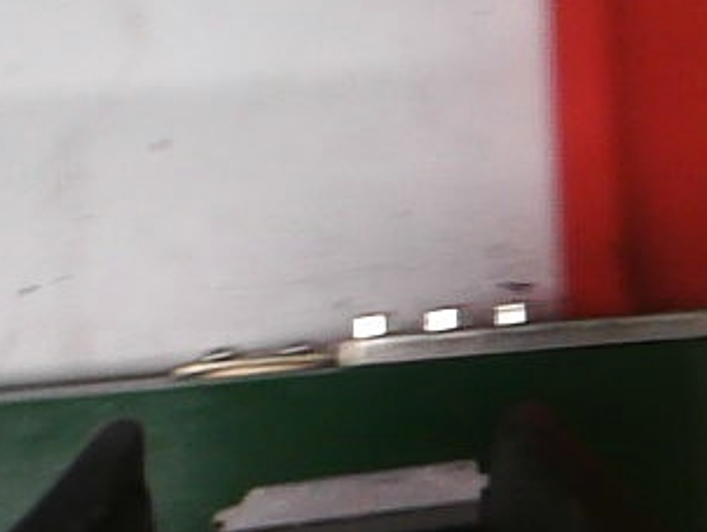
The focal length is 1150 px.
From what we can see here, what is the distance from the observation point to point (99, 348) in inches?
11.47

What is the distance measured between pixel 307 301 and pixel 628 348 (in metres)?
0.094

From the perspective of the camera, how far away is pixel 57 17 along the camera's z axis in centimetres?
30.0

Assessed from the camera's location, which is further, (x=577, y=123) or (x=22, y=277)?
(x=22, y=277)

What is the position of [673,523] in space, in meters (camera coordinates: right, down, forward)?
(0.060, 0.048, 0.225)

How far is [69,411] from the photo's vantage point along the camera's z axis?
223 millimetres

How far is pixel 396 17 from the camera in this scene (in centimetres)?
30.1

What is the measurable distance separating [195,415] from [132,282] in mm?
78

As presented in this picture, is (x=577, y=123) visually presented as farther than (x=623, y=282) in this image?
No

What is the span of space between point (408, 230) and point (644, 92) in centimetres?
7.0

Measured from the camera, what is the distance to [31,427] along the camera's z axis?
223mm

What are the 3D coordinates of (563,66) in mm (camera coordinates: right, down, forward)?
(49, -46, 269)

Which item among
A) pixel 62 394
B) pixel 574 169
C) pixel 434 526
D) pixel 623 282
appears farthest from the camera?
pixel 623 282

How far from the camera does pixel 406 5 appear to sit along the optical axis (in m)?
0.301

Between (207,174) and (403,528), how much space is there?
0.186 meters

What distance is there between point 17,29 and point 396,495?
0.208m

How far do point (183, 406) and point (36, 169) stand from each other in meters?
0.102

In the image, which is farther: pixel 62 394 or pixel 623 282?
pixel 623 282

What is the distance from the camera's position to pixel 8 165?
296mm

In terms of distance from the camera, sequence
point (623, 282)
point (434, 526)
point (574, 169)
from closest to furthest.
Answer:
point (434, 526), point (574, 169), point (623, 282)

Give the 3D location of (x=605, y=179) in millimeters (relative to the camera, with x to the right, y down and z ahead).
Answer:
(58, -20, 267)

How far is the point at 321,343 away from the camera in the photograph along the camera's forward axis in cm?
29.1

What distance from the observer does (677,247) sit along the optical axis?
0.291 metres
